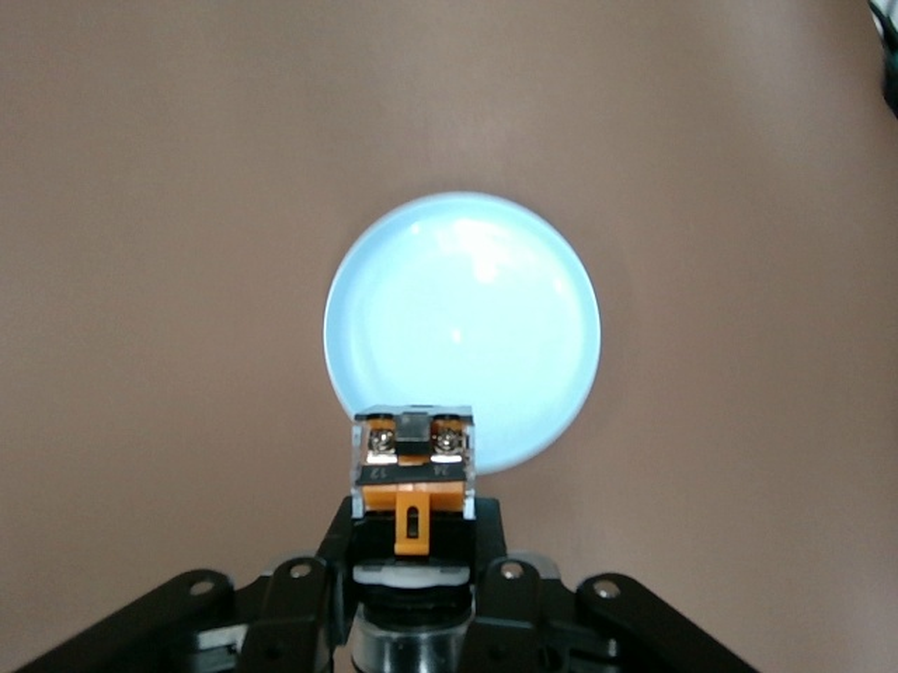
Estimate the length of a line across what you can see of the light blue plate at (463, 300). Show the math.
Actual size ≈ 18.6 cm
Edge pixels: (340, 267), (592, 381)
Size in the image = √((592 − 340)² + (381 − 267)²) = 277 px
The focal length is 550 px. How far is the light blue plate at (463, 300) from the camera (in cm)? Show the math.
Depth = focal length × actual size ÷ size in the image = 550 × 18.6 ÷ 277 = 36.9 cm
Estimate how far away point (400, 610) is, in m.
0.134
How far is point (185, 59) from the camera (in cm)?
38.3
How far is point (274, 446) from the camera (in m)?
0.392
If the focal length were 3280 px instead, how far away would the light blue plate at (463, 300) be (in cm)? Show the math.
Depth = focal length × actual size ÷ size in the image = 3280 × 18.6 ÷ 277 = 220.2 cm
